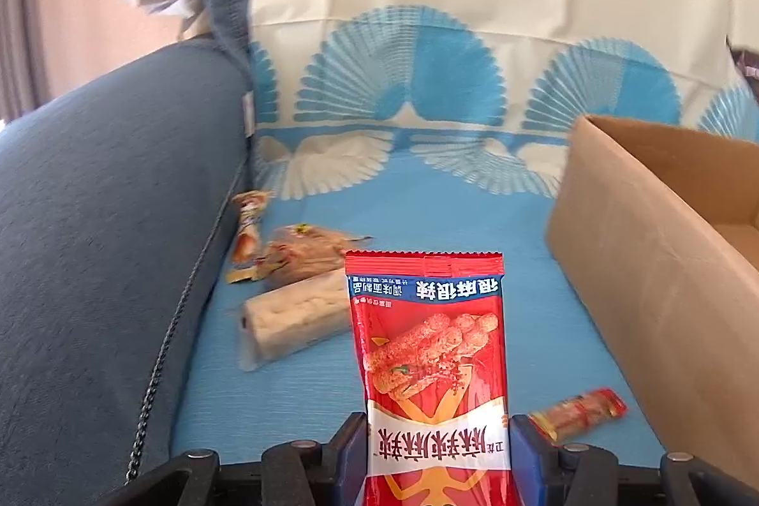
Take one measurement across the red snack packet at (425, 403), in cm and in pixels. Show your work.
Actual size ≈ 4.6 cm
Edges: (367, 406), (506, 400)
Size in the image = √((506 - 367)² + (406 - 400)²) = 139 px
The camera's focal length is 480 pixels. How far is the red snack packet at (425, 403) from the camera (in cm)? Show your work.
Distance = focal length · actual size / size in the image = 480 · 4.6 / 139 = 15.9 cm
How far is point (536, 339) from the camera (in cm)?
33.7
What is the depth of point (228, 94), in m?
0.416
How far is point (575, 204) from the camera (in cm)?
37.5
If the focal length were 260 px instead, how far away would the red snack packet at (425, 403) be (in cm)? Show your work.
Distance = focal length · actual size / size in the image = 260 · 4.6 / 139 = 8.6 cm
